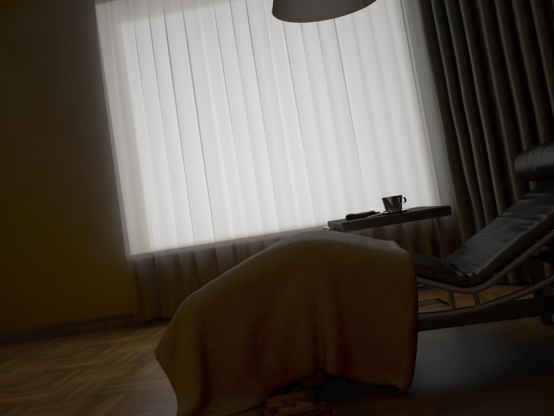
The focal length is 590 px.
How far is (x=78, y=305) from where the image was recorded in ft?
13.3

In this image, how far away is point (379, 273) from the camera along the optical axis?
1901mm

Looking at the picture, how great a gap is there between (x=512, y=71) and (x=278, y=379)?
7.18ft

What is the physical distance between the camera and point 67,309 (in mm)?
4058

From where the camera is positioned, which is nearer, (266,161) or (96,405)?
(96,405)

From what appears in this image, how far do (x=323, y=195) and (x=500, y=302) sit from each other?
77.8 inches

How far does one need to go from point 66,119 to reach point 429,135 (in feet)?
8.04

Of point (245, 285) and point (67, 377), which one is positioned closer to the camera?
point (245, 285)

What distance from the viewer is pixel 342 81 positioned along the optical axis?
373cm

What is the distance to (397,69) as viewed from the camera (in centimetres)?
368

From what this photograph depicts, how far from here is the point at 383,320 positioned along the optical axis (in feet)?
6.20

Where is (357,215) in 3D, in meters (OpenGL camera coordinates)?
(0.40, -0.04, -2.90)

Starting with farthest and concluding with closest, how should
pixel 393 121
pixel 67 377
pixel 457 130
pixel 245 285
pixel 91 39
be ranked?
pixel 91 39 > pixel 393 121 > pixel 457 130 > pixel 67 377 > pixel 245 285

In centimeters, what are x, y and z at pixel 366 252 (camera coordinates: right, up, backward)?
(29, -14, -193)

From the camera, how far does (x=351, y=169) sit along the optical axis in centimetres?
374

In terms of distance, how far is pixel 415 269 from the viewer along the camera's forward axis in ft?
6.25

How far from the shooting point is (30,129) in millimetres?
4076

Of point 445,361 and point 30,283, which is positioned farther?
point 30,283

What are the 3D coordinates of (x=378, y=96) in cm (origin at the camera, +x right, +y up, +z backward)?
(65, 71, -374)

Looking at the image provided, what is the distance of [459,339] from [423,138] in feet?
5.37

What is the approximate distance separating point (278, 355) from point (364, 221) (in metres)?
0.91

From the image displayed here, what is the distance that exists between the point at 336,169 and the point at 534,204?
5.69 ft

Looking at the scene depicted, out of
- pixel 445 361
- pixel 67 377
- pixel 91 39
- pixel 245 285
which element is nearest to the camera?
pixel 245 285
